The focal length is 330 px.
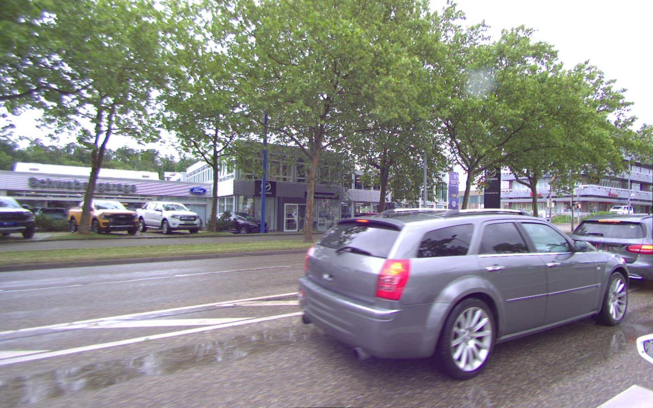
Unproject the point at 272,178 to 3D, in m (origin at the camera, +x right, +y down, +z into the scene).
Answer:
(-4.73, -2.25, 28.30)

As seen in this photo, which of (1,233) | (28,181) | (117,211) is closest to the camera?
(1,233)

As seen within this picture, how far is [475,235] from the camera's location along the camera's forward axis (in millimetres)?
3377

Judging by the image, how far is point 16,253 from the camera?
23.0 ft

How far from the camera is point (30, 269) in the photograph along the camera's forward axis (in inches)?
333

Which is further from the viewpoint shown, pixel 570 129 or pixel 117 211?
pixel 570 129

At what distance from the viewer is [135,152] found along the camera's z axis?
54.2 ft

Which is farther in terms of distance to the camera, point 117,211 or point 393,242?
point 117,211

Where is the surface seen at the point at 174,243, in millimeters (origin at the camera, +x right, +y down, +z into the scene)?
(-6273, 1453, 13620)

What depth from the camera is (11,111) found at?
14298mm

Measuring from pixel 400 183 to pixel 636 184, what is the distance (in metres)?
82.0

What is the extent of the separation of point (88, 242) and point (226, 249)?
607cm

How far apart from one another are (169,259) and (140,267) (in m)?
1.62

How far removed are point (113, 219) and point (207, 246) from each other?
7296 mm

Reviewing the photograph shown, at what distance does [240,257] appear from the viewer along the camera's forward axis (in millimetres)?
10955

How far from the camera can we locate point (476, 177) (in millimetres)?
32289

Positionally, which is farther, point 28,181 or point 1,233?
point 28,181

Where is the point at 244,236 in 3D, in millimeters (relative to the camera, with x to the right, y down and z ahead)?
(-4431, 1511, 17447)

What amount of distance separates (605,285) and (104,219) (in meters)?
19.1

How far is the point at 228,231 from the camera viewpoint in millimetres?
18790

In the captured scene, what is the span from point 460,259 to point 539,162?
965 inches

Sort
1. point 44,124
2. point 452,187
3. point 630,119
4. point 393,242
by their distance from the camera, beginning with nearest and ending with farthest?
point 393,242, point 44,124, point 630,119, point 452,187

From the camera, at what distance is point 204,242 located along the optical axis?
1439 cm
